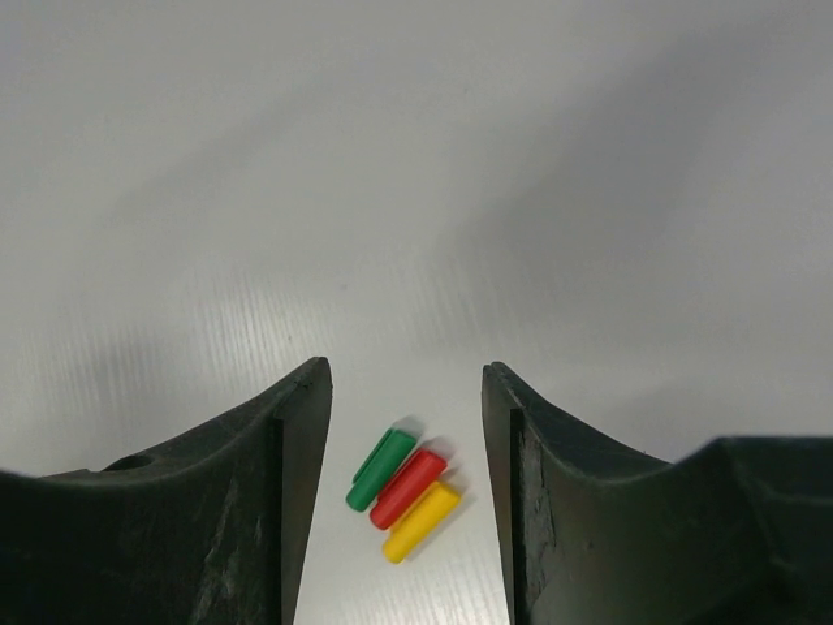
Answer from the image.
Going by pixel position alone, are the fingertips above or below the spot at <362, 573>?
above
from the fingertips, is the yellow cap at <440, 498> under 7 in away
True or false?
true
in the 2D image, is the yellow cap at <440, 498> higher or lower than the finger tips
lower
